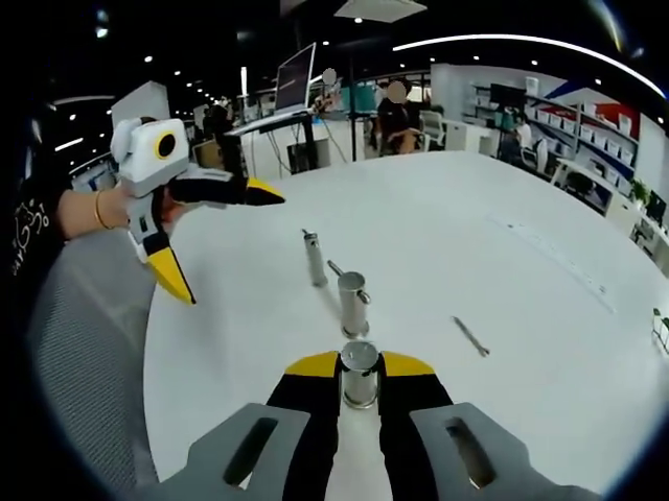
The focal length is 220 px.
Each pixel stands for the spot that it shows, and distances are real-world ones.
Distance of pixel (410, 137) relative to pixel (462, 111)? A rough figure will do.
3296 mm.
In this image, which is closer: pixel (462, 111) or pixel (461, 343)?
Pixel (461, 343).
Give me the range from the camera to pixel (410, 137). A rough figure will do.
2004 mm.
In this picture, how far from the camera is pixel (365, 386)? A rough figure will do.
115 mm.
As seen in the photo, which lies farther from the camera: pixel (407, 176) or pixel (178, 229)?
Pixel (407, 176).
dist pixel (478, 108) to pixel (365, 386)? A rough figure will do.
5626 mm.
